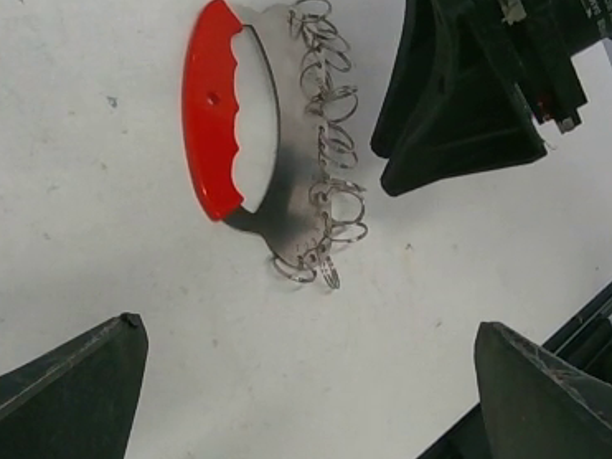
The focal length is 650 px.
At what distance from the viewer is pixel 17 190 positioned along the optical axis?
0.819ft

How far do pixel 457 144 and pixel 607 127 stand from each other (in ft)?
1.326

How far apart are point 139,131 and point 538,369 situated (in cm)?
22.5

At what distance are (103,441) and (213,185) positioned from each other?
188mm

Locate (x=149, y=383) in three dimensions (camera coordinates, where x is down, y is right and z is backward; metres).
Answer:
(0.063, -0.063, -0.262)

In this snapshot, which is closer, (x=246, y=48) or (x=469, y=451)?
(x=246, y=48)

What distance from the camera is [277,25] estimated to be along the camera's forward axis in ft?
1.191

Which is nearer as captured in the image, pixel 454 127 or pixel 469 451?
pixel 454 127

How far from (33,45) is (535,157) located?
22.0 centimetres

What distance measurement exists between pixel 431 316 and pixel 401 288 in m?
0.028

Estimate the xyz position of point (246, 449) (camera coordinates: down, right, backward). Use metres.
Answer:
(0.097, -0.026, -0.283)

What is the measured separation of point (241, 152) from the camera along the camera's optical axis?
32.5cm

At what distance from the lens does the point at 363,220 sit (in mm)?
369

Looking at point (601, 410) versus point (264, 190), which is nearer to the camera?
point (601, 410)

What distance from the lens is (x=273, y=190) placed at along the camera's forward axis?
0.330 meters

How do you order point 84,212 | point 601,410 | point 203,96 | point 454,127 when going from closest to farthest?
point 601,410, point 84,212, point 454,127, point 203,96

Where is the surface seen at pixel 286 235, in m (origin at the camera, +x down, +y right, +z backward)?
(0.003, -0.010, -0.329)

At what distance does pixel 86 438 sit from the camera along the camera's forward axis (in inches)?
4.59

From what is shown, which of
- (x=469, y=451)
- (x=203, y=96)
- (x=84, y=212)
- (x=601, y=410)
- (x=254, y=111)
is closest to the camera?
(x=601, y=410)

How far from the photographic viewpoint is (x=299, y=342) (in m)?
0.318

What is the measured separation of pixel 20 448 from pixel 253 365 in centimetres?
20.7

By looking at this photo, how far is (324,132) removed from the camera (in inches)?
14.32

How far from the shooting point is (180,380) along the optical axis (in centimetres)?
27.2
